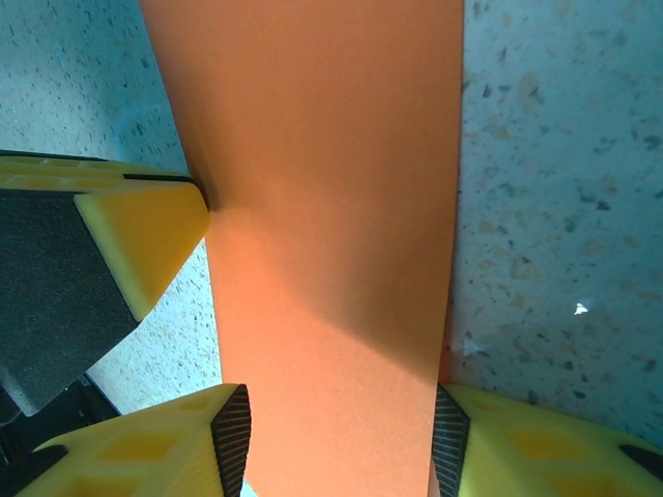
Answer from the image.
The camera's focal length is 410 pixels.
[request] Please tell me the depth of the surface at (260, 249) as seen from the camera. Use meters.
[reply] 0.124 meters.
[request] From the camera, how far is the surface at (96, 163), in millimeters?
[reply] 133 millimeters.
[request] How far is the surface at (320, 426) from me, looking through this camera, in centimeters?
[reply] 13.3 centimeters.
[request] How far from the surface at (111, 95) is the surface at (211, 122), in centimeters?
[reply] 7.0 centimeters.
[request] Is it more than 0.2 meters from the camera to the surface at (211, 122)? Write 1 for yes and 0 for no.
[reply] 0
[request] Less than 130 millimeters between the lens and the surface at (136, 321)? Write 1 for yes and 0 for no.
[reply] 1
